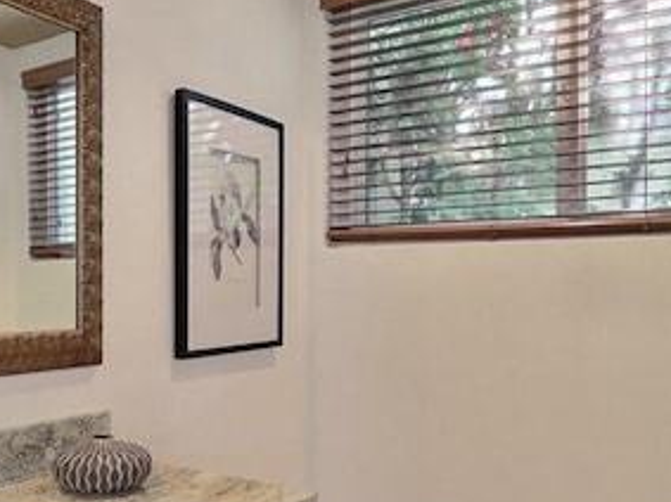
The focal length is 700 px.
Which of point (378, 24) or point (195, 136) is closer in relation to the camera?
point (195, 136)

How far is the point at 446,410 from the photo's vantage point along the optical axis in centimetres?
223

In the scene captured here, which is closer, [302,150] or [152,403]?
[152,403]

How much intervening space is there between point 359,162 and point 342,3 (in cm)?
52

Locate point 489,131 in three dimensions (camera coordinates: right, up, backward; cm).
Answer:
(45, 35, -226)

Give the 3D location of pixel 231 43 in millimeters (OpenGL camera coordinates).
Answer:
(-317, 602, -2092)

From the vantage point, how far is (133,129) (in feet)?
5.59

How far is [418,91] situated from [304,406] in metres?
1.10

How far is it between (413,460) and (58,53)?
1.59 meters

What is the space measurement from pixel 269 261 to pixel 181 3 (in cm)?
79

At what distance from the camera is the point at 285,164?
7.68ft

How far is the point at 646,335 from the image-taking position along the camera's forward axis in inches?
80.1

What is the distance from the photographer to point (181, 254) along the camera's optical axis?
5.98ft

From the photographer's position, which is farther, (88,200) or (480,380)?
(480,380)

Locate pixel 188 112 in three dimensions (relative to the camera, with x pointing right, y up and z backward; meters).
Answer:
(-0.40, 0.36, -1.85)

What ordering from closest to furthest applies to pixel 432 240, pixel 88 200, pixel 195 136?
pixel 88 200 < pixel 195 136 < pixel 432 240

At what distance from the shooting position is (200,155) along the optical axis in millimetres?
1906

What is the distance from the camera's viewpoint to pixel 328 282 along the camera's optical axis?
7.95 ft

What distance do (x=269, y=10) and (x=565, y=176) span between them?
104 centimetres

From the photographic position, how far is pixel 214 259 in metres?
1.95

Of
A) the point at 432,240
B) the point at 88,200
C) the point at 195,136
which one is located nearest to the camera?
the point at 88,200

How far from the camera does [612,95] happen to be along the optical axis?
2.12 m

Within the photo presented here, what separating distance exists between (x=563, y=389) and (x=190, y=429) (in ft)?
3.52
